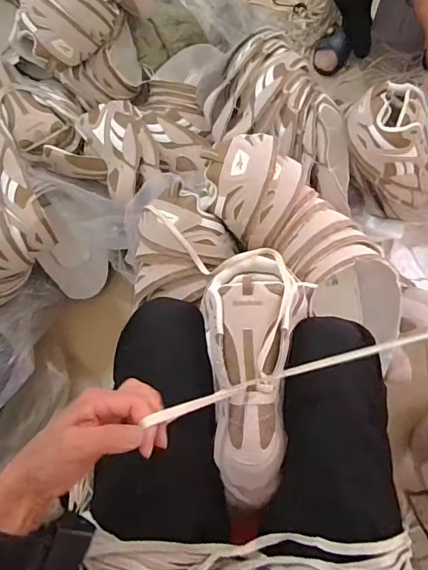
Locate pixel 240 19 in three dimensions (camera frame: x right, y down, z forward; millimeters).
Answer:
(73, -725, 1071)

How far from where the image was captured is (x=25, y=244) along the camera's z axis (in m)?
0.665

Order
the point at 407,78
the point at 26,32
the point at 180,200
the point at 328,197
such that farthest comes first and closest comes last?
the point at 407,78 → the point at 26,32 → the point at 328,197 → the point at 180,200

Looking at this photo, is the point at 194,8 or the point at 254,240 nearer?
the point at 254,240

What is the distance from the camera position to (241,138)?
575 millimetres

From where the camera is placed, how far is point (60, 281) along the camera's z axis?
906 millimetres

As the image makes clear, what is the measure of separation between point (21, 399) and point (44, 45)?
25.79 inches

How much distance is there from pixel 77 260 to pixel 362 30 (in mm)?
896

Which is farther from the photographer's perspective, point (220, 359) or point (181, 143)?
point (181, 143)

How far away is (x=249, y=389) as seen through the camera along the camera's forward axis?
47.1 centimetres

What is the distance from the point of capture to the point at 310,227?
590 millimetres

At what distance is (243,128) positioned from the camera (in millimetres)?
750

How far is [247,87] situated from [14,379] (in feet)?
2.261

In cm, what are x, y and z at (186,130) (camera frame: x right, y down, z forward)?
(-5.6, -31.2, 81.5)

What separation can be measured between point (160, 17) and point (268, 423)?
92.6 centimetres

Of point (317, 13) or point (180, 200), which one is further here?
point (317, 13)

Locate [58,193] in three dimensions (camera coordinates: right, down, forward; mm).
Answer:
(-309, -184, 811)

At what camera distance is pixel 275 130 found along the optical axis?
742mm

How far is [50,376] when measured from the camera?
82.5 cm

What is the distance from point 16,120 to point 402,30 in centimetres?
99.3

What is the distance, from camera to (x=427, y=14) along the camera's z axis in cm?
67.5

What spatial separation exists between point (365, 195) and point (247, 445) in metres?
0.628

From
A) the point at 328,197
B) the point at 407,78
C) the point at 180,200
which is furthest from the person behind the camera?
the point at 407,78
